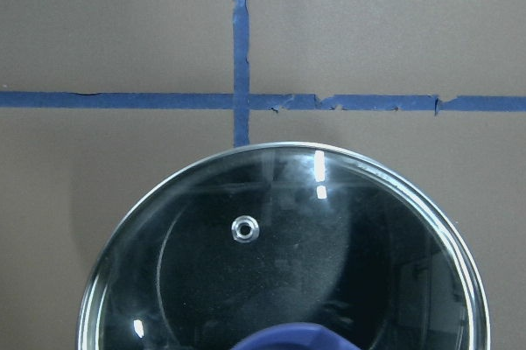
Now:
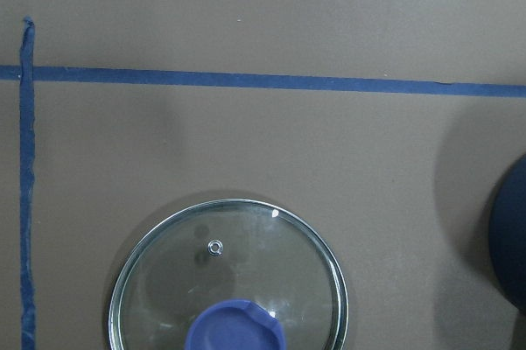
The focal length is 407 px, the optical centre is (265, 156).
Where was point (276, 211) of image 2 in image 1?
out of view
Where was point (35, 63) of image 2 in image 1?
out of view
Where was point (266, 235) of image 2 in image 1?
out of view
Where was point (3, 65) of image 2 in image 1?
out of view
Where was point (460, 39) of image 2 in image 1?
[105, 37]
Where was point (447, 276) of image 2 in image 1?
hidden
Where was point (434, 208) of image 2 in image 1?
[78, 252]
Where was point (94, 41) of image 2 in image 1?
out of view
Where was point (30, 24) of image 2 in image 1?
out of view
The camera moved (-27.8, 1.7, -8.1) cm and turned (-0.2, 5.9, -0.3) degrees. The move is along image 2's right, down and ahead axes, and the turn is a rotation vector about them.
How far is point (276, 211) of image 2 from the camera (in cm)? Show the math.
Same point in image 1: out of view, so can't triangulate
Estimated depth ~ 30.5 cm
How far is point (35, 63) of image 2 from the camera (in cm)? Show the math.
Same point in image 1: out of view, so can't triangulate
Estimated depth ~ 27.9 cm
